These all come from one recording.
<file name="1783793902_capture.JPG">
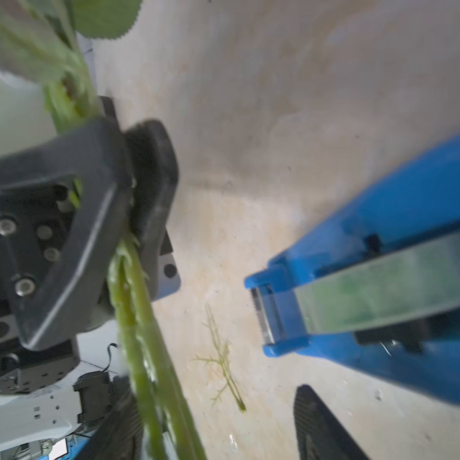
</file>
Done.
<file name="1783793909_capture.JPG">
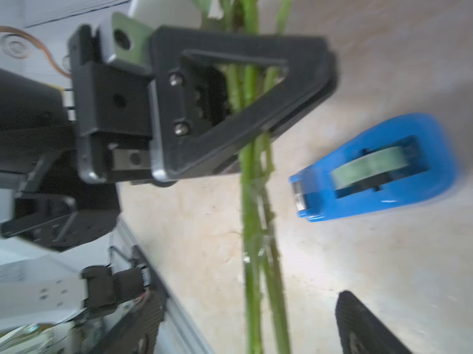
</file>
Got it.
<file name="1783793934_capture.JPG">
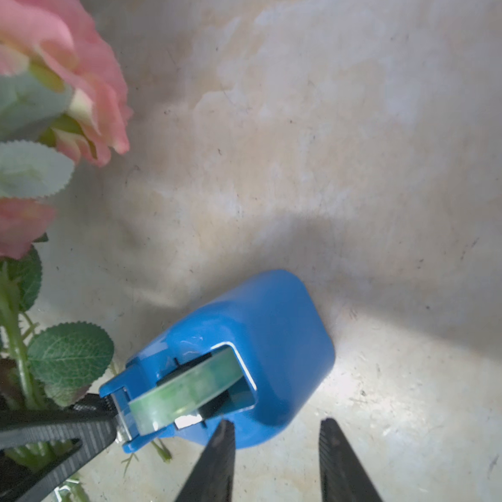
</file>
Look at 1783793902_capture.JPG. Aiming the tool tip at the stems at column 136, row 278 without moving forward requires 3 centimetres to the left and 4 centimetres up.
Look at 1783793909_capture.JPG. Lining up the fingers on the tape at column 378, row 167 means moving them 9 centimetres to the right and 2 centimetres up.
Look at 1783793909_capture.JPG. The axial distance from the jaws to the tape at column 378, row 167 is 7 centimetres.
